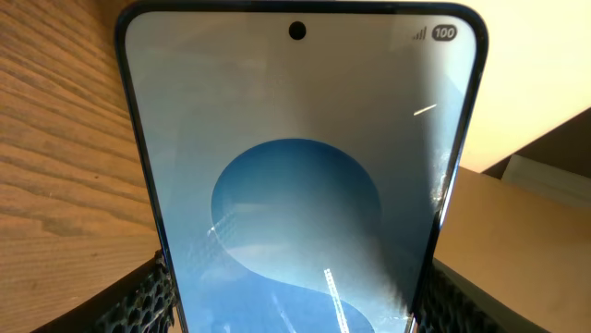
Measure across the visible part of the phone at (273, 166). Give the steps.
Real span ≈ 7.7 cm
Edge pixels: (143, 166), (456, 166)
Apparent span = 456 − 143 = 313 px
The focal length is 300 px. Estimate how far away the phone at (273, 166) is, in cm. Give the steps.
Distance = focal length × real span / apparent span = 300 × 7.7 / 313 = 7.4 cm
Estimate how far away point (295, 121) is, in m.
0.069
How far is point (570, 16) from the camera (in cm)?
28.2
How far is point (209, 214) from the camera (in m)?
0.079
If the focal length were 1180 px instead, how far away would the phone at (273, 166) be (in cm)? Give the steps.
Distance = focal length × real span / apparent span = 1180 × 7.7 / 313 = 29.0 cm
